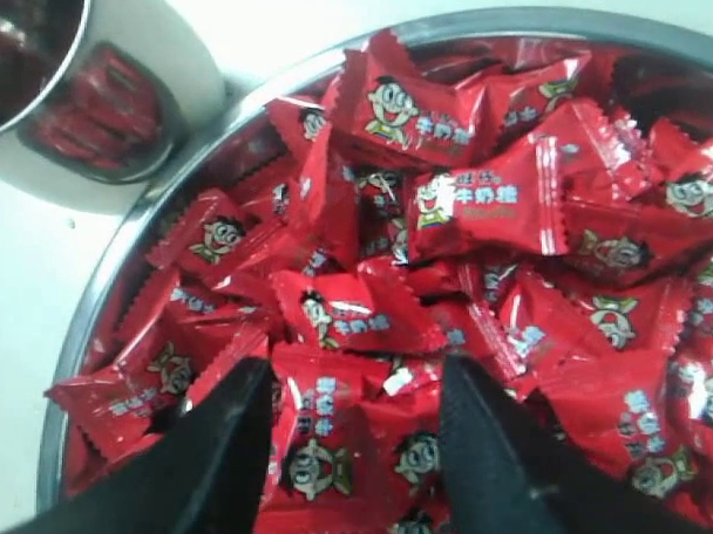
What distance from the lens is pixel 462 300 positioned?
0.15m

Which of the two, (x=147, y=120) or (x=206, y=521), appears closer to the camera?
(x=206, y=521)

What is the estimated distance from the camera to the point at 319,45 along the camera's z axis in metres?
0.21

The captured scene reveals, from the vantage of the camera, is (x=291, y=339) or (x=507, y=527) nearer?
(x=507, y=527)

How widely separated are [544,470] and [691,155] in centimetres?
9.7

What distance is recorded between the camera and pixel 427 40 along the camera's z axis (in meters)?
0.15

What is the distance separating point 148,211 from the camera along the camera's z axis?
17.0 centimetres

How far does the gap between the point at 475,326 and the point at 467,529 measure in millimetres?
58

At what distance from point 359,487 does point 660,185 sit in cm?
10.0

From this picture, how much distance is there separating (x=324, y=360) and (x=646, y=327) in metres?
0.08

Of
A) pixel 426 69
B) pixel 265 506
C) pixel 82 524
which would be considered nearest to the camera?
pixel 82 524

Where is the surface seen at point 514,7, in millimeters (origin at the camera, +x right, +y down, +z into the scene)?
(41, -68, 149)

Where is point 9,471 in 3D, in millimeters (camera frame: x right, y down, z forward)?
(-125, 74, 214)

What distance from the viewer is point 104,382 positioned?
0.16m

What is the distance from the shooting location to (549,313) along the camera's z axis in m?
0.14

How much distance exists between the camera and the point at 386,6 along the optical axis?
0.660ft

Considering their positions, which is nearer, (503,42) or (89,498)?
(89,498)

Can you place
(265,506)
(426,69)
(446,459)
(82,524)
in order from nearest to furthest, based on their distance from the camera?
(82,524)
(446,459)
(265,506)
(426,69)

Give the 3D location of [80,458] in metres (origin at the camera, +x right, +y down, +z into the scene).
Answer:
(-0.078, 0.054, 0.168)

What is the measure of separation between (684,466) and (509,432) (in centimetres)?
7.1

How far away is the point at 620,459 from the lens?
0.428 ft

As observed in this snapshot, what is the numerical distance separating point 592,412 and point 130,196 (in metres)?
0.14

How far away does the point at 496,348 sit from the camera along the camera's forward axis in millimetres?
145
